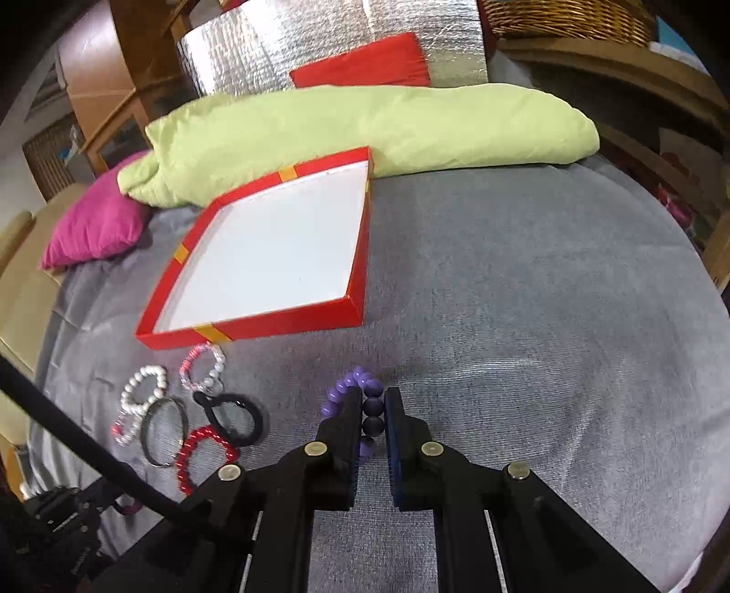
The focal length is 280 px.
Operator: The spot at (213,180) closer than the spot at (487,413)? (yes/no)
Robot: No.
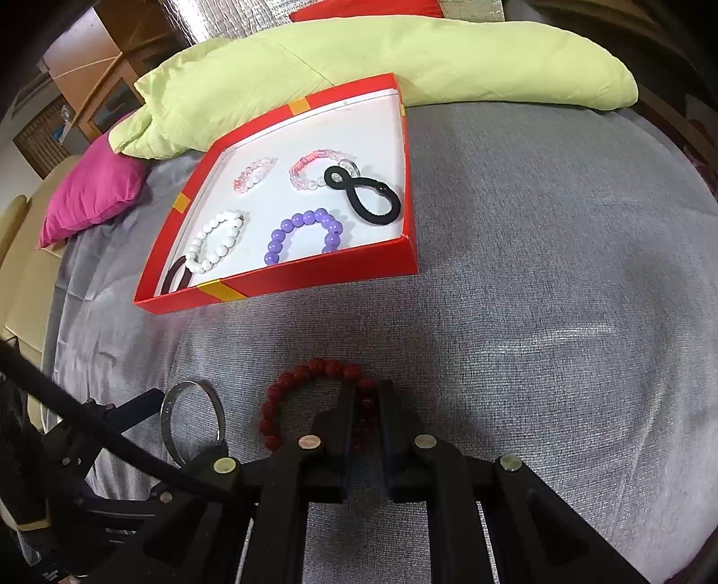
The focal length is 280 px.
Operator: The spot at (255,192) closer than the spot at (156,434)? (yes/no)
Robot: No.
